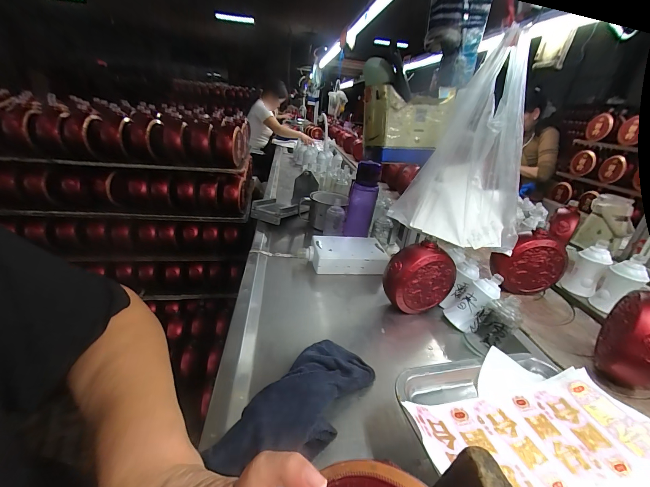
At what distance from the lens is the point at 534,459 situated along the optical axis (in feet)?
0.970

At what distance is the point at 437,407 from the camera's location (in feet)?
1.061

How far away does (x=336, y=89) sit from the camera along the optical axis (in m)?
2.080

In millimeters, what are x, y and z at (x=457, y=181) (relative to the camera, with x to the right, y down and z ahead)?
(261, -123, 571)

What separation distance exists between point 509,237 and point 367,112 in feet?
1.142

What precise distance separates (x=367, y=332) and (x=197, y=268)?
87.4 centimetres

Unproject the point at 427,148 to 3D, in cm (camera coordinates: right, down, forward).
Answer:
(20.0, -18.6, 56.7)

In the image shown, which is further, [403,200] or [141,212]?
[141,212]

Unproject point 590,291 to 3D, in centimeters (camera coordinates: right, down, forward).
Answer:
(57.1, 10.3, 62.4)

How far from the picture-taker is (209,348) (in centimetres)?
100.0

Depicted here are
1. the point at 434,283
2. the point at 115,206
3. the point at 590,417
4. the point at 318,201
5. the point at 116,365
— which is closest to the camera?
the point at 116,365

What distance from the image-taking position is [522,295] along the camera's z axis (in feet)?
2.108

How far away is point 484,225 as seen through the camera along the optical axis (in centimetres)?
50.3

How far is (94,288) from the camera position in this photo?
271 millimetres

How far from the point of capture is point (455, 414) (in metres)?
0.322

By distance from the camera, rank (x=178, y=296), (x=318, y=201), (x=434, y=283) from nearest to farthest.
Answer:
1. (x=434, y=283)
2. (x=318, y=201)
3. (x=178, y=296)

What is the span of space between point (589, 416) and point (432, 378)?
0.188 metres

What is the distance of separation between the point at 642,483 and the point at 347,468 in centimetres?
31.9

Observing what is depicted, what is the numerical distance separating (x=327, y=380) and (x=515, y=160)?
1.436ft

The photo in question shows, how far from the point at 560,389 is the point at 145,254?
1233 mm

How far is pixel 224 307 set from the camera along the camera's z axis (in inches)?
49.06

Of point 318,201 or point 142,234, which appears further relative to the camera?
point 142,234
